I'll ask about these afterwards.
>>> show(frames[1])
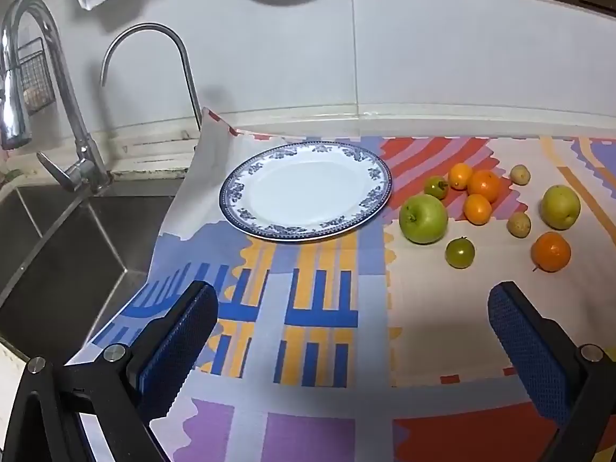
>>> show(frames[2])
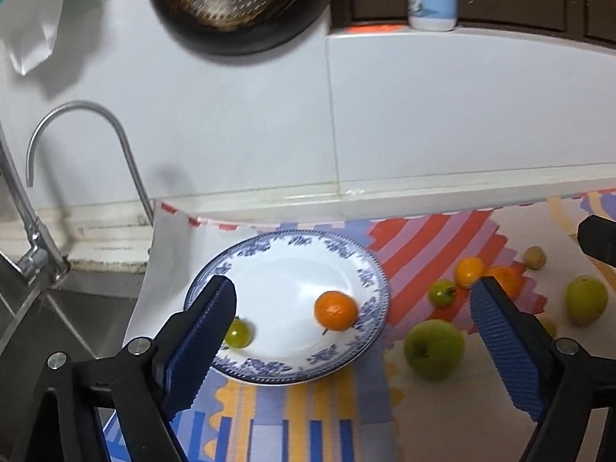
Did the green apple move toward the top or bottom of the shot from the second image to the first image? Top.
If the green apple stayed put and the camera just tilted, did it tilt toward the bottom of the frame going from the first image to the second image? No.
